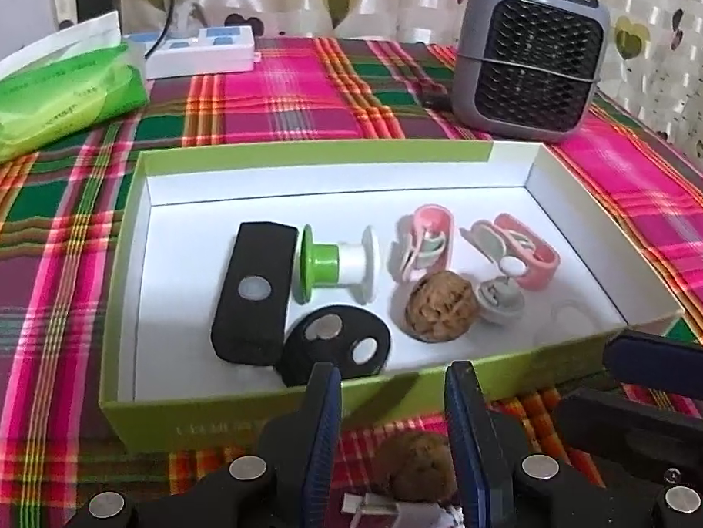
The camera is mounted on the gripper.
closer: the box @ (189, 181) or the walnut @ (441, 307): walnut
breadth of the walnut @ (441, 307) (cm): 3
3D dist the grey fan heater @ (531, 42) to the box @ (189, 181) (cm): 26
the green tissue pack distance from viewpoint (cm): 25
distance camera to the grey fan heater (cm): 32
